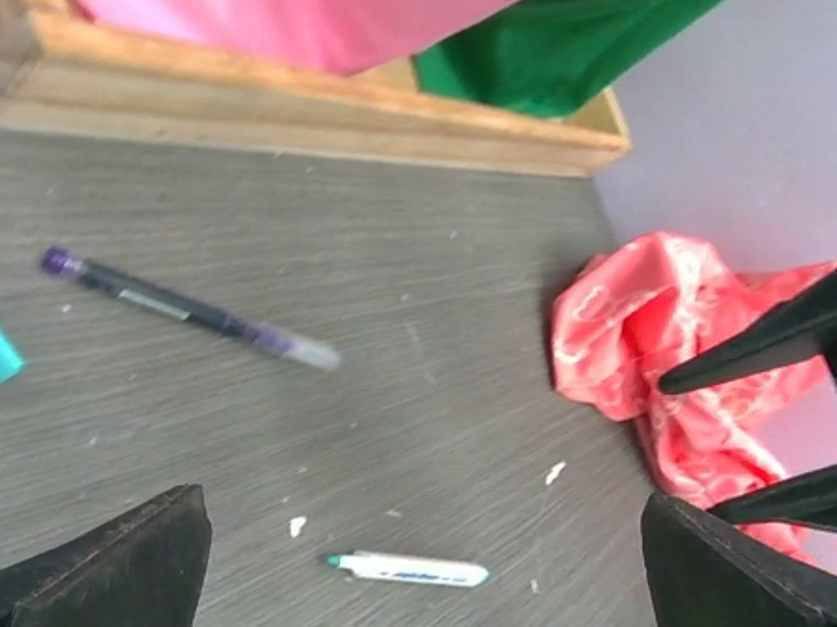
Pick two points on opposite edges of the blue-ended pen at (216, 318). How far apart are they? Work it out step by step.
Actual size ≈ 14.0 cm
Opposite edges: (43, 256), (338, 363)
Apparent size = √((338 - 43)² + (363 - 256)²) = 314 px
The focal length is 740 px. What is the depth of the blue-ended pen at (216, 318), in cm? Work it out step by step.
Depth = focal length · actual size / apparent size = 740 · 14.0 / 314 = 33.0 cm
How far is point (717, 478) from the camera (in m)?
0.622
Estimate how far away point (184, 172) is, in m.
0.346
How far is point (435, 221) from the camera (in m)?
0.499
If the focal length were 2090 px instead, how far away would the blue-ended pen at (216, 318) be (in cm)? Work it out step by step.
Depth = focal length · actual size / apparent size = 2090 · 14.0 / 314 = 93.2 cm
